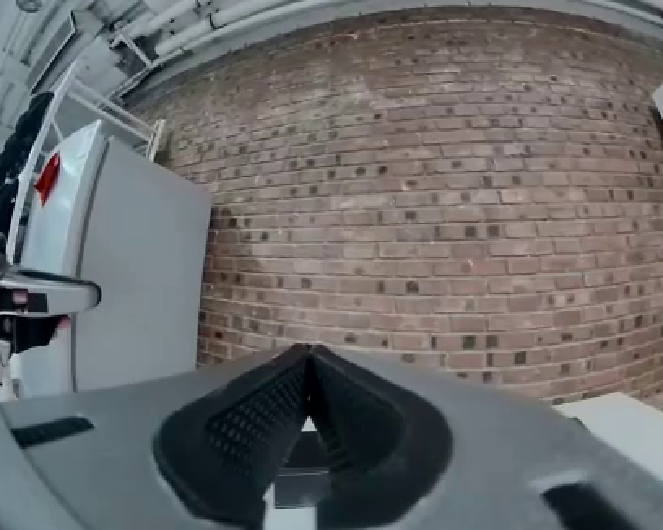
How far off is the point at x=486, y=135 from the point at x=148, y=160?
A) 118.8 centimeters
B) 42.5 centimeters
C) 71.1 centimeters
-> A)
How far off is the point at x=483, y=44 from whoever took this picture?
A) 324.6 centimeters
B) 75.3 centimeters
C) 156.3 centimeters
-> B)
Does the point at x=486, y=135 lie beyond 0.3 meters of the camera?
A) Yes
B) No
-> A)
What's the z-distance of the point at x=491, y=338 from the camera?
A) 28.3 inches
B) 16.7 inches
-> A)
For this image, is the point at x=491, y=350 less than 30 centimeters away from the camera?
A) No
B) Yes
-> A)
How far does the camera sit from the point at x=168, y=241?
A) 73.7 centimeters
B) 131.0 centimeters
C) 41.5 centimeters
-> A)
